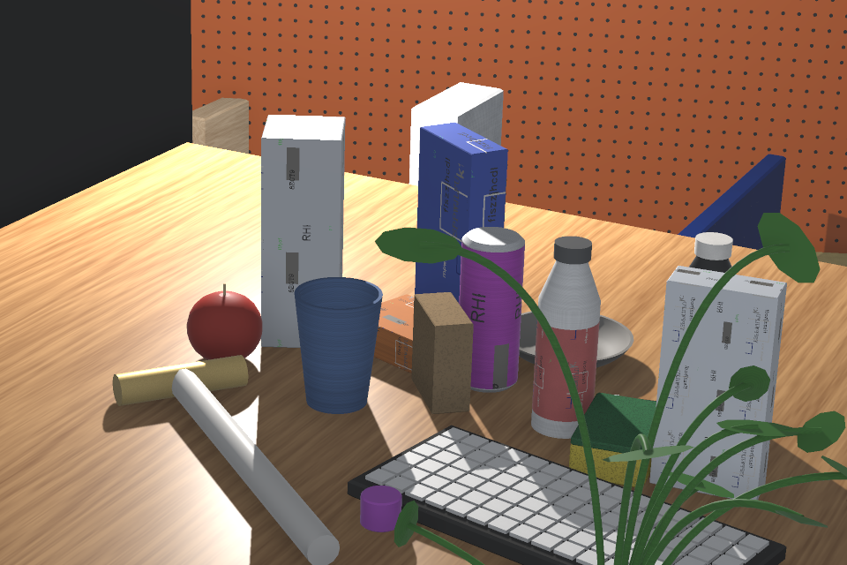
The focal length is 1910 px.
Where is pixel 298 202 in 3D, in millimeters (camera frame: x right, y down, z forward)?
(-108, -69, 1653)

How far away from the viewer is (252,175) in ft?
7.065

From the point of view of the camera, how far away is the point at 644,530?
3.185 feet

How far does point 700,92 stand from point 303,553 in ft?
8.587

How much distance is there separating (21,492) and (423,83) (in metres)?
2.498

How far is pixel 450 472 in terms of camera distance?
57.10 inches

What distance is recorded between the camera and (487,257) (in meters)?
1.580

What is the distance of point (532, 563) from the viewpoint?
1.349 meters

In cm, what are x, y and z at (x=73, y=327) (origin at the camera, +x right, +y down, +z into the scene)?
(-31.7, 4.1, 173.0)

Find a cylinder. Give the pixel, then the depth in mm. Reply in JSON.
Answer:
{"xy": [379, 508], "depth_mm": 1387}

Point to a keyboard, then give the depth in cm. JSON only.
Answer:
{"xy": [536, 506], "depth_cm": 140.5}

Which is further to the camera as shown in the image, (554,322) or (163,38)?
(163,38)

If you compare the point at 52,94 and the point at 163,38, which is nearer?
the point at 52,94

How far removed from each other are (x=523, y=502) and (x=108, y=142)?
879 millimetres

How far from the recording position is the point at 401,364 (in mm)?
1665

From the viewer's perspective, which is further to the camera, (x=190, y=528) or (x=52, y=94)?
(x=52, y=94)

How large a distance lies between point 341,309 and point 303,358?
0.066m

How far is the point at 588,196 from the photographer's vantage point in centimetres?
391.3

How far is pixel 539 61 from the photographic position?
381.7 centimetres
